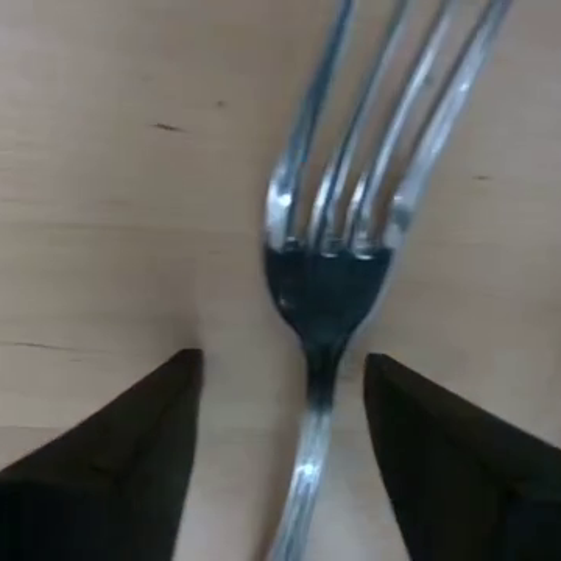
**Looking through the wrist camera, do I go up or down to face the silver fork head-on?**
Up

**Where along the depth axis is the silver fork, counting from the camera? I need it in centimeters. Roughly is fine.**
10cm

